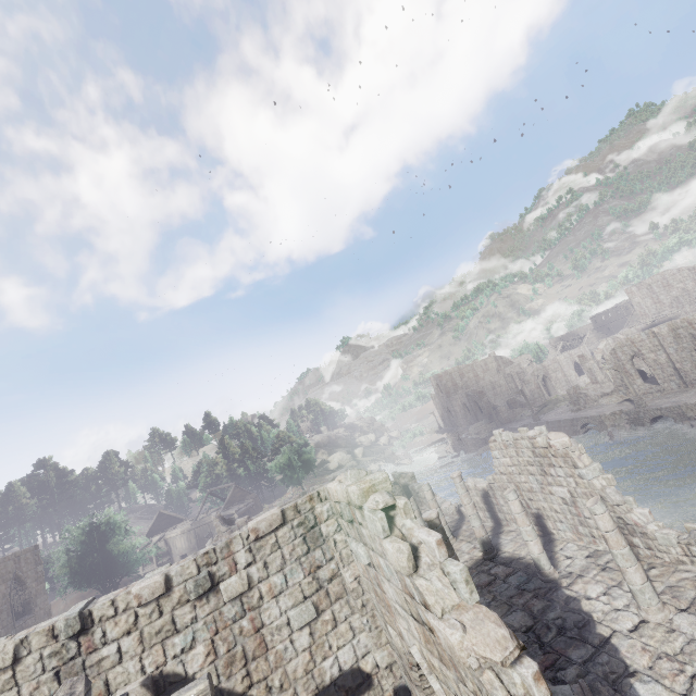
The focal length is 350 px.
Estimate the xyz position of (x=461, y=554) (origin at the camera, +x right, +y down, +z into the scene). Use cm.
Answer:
(579, 1050, 1773)

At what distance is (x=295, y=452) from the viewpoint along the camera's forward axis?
61.8m

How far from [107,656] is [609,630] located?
12.8 meters

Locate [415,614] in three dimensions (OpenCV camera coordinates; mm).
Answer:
(1063, 4175, 5441)

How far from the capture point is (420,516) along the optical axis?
22.6 metres

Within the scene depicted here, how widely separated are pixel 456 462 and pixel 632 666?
4701 centimetres

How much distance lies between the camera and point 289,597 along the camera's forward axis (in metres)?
7.91

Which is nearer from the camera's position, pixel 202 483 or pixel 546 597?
pixel 546 597

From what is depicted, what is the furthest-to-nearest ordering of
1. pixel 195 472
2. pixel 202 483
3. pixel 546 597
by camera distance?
pixel 195 472 → pixel 202 483 → pixel 546 597

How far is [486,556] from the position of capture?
16141 mm

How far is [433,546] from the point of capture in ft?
17.1

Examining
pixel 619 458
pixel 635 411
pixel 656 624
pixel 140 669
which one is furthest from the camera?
pixel 635 411

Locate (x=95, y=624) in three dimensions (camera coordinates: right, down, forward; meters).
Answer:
(-4.96, 5.43, 6.83)

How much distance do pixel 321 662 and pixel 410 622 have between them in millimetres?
3406

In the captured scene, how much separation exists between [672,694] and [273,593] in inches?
363

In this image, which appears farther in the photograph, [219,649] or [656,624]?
[656,624]

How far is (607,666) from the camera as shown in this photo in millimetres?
9008

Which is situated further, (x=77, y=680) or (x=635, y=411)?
(x=635, y=411)

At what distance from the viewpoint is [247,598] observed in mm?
7668

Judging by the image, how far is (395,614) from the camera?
21.2 feet

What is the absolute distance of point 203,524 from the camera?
152ft

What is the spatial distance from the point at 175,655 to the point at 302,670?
2669 millimetres

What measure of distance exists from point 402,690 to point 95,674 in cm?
621
